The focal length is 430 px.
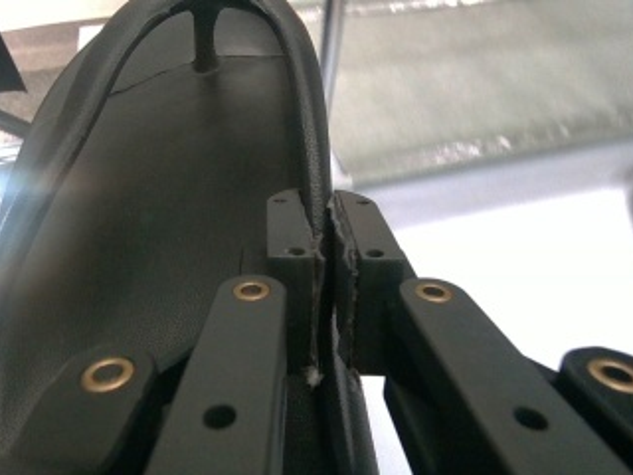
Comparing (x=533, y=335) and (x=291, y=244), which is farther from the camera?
(x=533, y=335)

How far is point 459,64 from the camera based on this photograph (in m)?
0.406

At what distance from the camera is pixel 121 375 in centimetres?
6.0

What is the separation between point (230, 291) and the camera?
7.7cm

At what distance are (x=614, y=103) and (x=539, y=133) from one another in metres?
0.091

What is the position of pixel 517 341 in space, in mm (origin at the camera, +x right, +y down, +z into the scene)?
(114, 59, 253)

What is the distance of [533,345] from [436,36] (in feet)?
1.036

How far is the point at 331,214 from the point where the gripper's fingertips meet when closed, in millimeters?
7

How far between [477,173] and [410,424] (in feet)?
0.941

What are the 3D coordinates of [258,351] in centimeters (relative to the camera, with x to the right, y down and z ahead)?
(-0.9, 1.7, 6.2)

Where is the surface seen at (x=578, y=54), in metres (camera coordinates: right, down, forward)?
(0.253, -0.177, 0.430)

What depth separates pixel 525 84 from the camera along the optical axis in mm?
394

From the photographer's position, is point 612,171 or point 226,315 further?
point 612,171

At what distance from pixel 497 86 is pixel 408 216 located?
0.591 feet

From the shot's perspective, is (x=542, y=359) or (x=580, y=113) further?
(x=580, y=113)

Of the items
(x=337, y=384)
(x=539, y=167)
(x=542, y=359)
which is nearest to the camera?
(x=337, y=384)

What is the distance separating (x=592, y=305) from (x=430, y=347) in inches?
10.08

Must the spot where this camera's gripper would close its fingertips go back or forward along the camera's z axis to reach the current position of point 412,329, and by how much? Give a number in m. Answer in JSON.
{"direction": "back", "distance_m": 0.036}

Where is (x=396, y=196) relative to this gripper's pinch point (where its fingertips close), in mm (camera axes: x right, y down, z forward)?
(58, -24, 199)

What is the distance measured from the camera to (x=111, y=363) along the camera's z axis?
0.060m

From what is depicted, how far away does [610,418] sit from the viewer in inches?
2.18

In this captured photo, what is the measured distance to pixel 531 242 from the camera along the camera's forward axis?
0.294 metres

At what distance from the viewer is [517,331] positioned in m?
0.256

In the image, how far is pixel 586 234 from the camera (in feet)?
0.994

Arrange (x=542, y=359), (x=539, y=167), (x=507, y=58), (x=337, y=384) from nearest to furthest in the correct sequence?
1. (x=337, y=384)
2. (x=542, y=359)
3. (x=539, y=167)
4. (x=507, y=58)

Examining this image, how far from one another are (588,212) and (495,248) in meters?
0.082

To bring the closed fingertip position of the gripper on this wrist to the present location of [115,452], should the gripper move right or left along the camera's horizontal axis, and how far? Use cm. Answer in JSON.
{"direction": "left", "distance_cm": 2.1}
